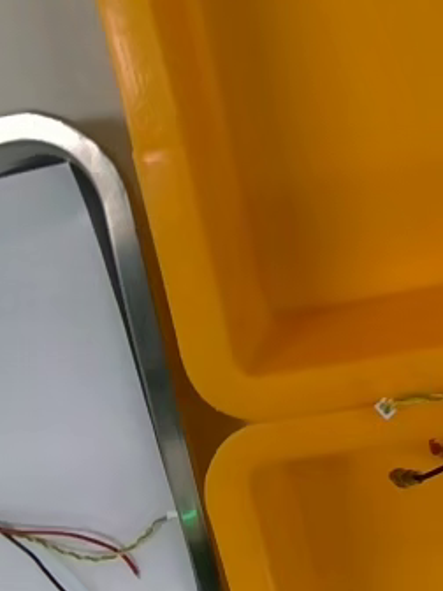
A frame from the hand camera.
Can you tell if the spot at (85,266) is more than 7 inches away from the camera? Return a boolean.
true
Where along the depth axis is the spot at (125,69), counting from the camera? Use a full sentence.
Relative to the camera, the spot at (125,69) sits at a depth of 8.3 inches.
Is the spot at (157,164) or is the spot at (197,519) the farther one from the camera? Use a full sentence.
Between the spot at (157,164) and the spot at (197,519), the object deeper in the scene is the spot at (197,519).
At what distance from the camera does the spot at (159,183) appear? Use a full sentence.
The distance from the camera to the spot at (159,183) is 8.6 inches.
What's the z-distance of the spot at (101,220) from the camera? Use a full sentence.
Relative to the camera, the spot at (101,220) sits at a depth of 11.2 inches.
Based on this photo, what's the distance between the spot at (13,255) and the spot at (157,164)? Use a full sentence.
From the spot at (13,255) to the spot at (157,164) it is 4.4 inches.
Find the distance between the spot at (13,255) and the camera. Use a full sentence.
Looking through the camera, the spot at (13,255) is about 11.9 inches away.
